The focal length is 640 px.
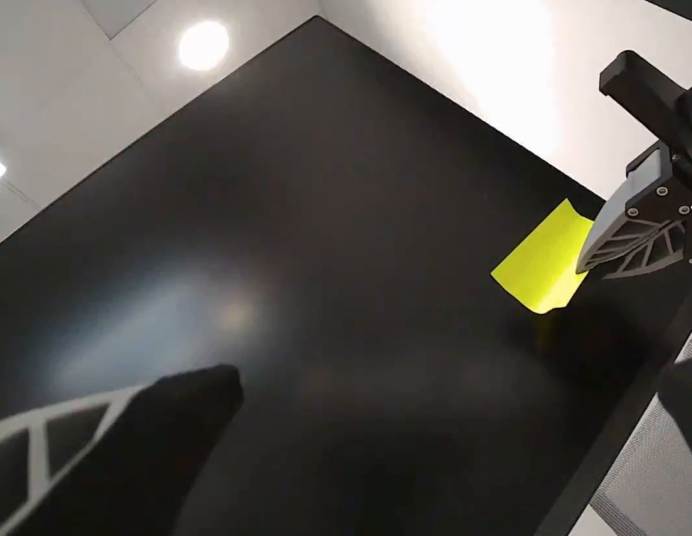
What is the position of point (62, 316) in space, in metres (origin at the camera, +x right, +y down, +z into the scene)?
(-0.164, 0.029, 0.379)

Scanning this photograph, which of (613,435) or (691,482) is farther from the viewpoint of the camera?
(691,482)

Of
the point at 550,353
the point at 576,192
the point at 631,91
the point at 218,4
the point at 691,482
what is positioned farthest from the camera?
the point at 218,4

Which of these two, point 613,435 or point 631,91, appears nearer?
point 631,91

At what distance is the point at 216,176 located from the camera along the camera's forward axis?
16.58 inches

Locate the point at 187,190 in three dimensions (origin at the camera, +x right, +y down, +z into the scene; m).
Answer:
(-0.103, -0.048, 0.417)

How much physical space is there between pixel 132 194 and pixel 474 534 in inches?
11.32

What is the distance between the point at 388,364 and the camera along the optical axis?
357 millimetres

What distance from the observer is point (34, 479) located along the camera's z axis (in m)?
0.077

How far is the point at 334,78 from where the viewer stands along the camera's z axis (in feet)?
1.505

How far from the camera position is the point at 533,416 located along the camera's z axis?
33.7 centimetres

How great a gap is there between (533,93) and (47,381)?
2037 mm

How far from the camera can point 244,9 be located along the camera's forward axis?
2588mm

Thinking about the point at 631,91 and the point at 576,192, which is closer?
the point at 631,91

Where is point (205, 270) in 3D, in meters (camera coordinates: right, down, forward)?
(-0.085, 0.002, 0.390)

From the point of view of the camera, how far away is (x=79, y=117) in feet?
7.765

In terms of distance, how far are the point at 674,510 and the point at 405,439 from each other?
1.171m

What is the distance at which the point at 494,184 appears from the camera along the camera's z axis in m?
0.410

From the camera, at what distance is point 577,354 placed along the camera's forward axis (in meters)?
0.352

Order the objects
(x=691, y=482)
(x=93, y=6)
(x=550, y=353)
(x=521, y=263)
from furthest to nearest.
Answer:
1. (x=93, y=6)
2. (x=691, y=482)
3. (x=521, y=263)
4. (x=550, y=353)

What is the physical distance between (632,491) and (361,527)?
1.186 m

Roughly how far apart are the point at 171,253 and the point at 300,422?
0.132 meters

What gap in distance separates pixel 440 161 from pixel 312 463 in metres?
0.208
